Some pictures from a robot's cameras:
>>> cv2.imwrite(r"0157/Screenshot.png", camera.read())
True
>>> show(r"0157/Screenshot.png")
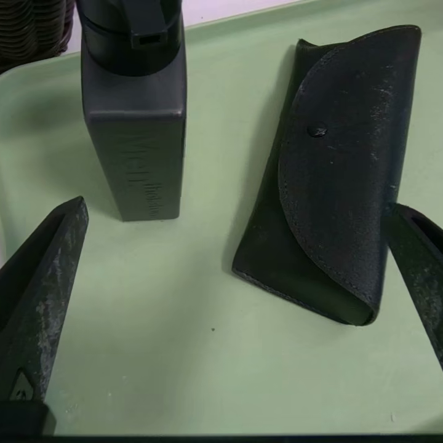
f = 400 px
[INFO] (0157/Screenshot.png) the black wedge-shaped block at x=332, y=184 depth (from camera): 8 inches
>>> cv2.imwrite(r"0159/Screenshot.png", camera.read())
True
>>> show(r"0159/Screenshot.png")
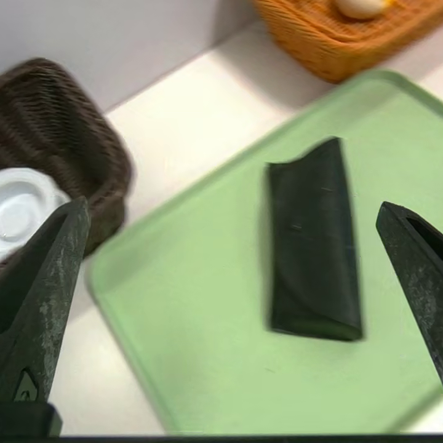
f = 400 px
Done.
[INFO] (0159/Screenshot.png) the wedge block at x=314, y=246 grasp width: 3 inches
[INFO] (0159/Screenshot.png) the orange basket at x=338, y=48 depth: 14 inches
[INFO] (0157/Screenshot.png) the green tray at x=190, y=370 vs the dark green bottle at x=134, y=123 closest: the dark green bottle
